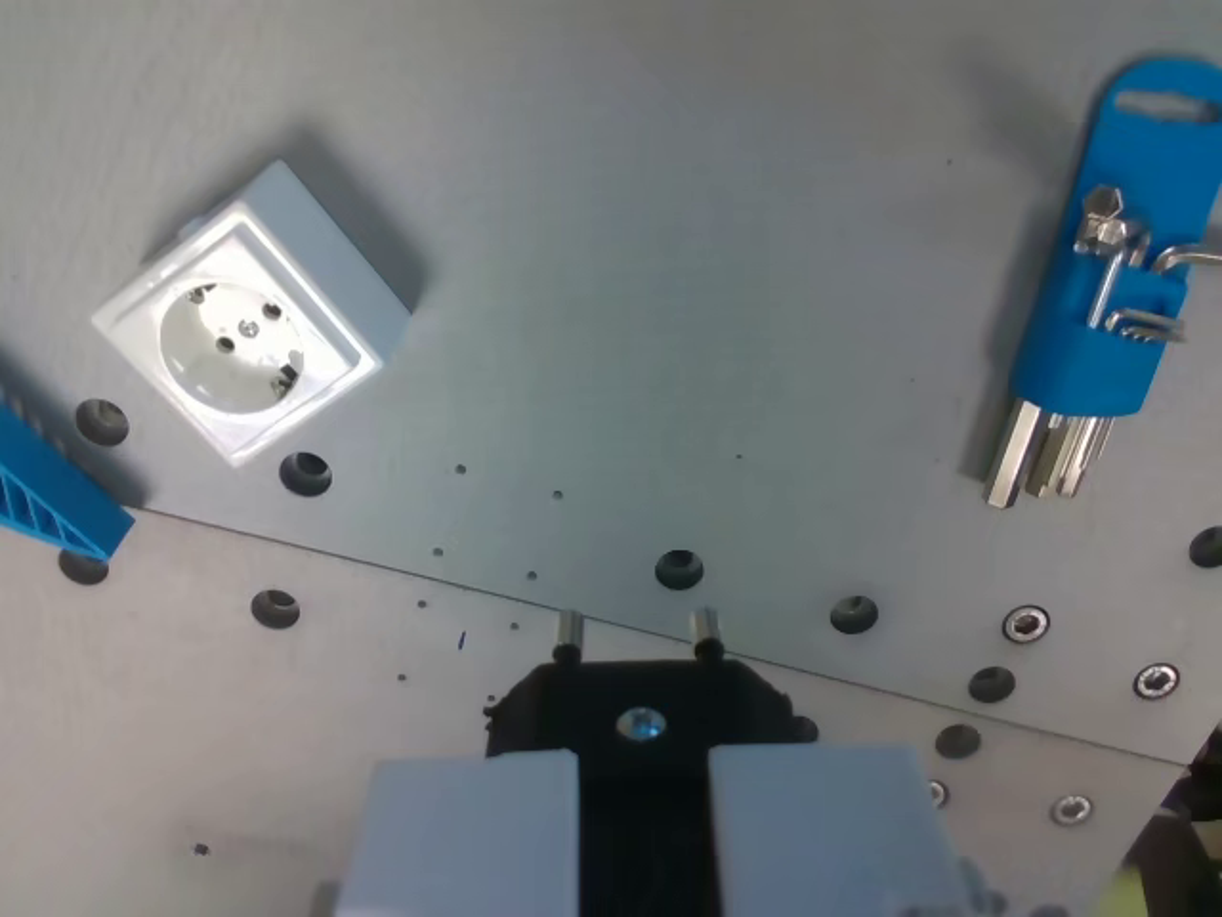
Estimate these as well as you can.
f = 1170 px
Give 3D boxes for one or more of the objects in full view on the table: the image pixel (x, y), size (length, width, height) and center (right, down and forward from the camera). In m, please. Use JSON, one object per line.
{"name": "white power socket", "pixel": [264, 312], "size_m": [0.062, 0.060, 0.051], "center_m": [-0.106, -0.045, 0.359]}

